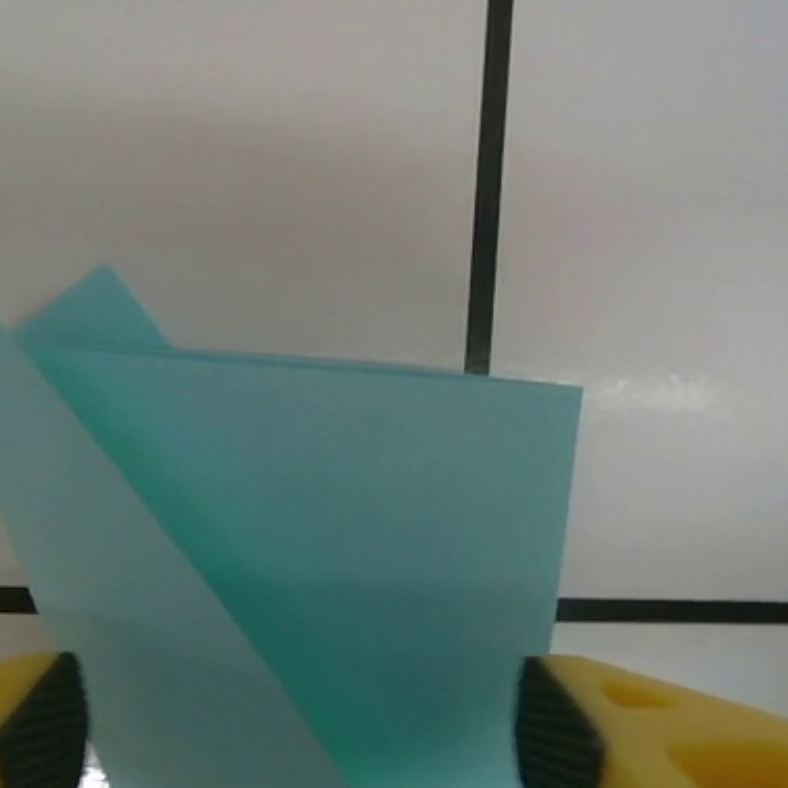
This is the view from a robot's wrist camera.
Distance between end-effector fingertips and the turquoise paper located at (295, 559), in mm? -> About 28 millimetres straight-line.
